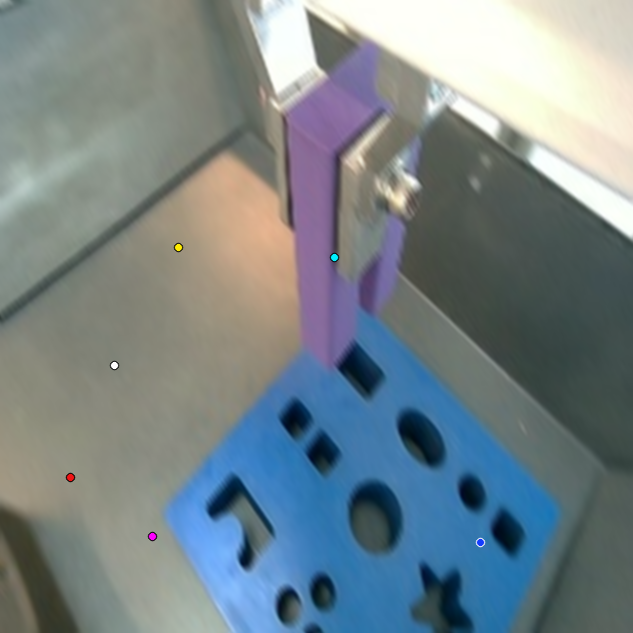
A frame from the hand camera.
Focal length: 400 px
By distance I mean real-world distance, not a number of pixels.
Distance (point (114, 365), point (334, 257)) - 35.8 centimeters
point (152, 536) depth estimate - 35.3 centimeters
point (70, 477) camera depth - 37.1 centimeters
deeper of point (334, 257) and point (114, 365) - point (114, 365)
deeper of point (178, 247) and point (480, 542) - point (178, 247)
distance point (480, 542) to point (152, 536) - 27.9 centimeters
